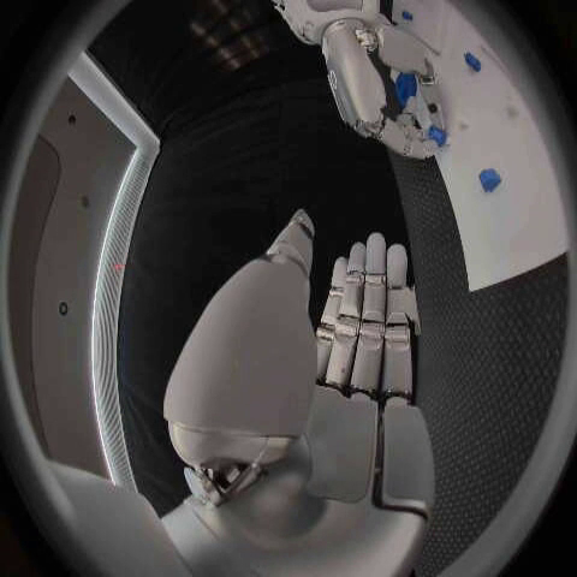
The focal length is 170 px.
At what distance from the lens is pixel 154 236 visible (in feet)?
2.981

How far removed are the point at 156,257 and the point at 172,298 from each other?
0.307m

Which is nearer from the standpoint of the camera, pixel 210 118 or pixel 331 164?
pixel 331 164

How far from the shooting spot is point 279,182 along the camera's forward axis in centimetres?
76.8

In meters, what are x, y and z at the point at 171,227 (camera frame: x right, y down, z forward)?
(-0.796, -0.322, 0.883)

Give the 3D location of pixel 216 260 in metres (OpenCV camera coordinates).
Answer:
(-0.382, -0.116, 0.786)

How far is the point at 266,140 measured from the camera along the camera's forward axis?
2.720 ft

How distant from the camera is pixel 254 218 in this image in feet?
2.540

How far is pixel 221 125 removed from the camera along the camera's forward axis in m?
0.939

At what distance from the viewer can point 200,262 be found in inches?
31.62

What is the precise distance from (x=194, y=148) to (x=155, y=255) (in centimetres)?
72.4

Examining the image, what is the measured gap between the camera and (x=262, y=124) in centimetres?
85.5

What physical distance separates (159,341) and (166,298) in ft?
0.726

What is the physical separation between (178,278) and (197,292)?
0.577ft

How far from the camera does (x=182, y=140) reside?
102.9 centimetres

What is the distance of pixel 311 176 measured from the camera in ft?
2.389

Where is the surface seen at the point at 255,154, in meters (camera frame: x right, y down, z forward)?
(-0.212, -0.633, 0.829)

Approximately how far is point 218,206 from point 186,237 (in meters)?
0.248

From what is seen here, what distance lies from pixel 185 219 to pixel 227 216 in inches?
13.02

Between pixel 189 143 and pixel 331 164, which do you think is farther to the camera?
pixel 189 143
